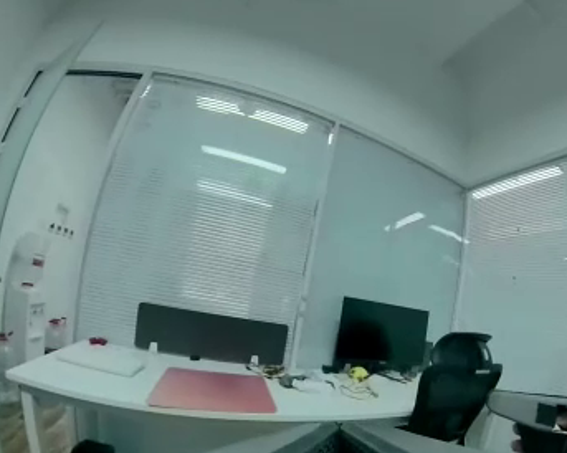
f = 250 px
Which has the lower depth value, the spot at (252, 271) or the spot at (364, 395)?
The spot at (364, 395).
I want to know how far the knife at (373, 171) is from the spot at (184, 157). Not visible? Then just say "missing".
missing
